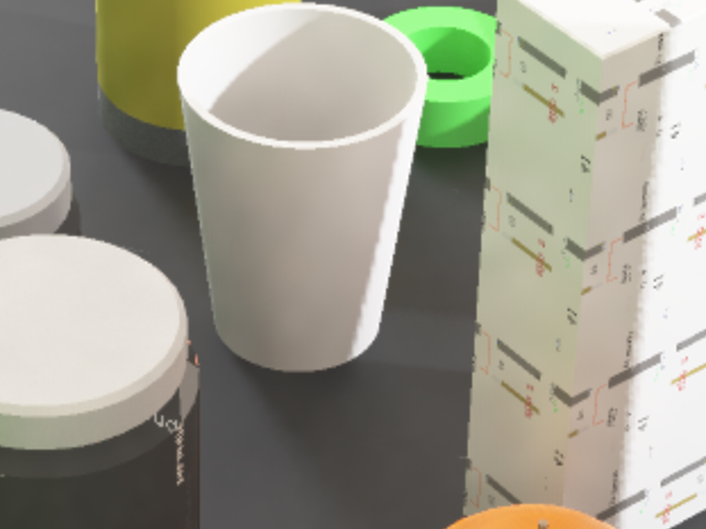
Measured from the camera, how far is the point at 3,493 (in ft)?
2.939

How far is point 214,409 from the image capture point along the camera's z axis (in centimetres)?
107.3

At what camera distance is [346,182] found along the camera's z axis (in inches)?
40.71

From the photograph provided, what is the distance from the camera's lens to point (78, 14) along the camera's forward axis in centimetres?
123.8

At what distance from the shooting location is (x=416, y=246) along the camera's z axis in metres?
1.139

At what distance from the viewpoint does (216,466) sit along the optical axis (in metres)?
1.052

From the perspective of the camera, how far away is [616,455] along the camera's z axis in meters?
0.997

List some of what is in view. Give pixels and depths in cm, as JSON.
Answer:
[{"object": "jar", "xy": [51, 486], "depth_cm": 89.3}]
